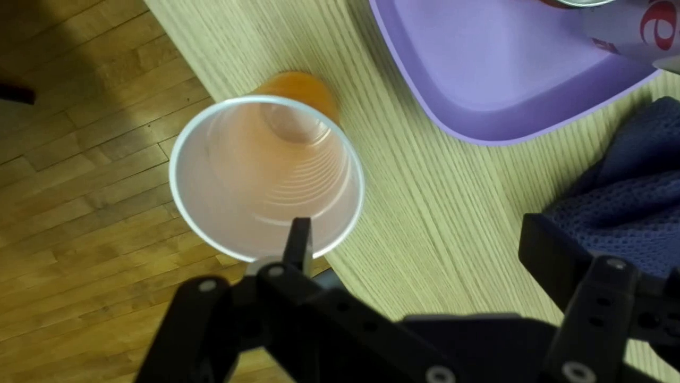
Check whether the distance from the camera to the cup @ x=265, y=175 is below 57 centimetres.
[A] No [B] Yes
B
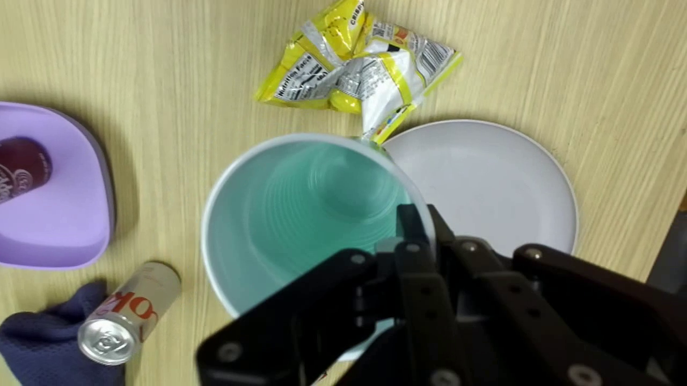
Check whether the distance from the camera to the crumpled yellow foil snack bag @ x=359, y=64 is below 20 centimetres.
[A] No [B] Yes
A
